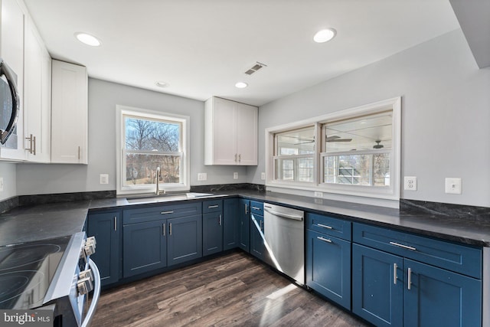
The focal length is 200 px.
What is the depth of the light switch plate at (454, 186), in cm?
163.0
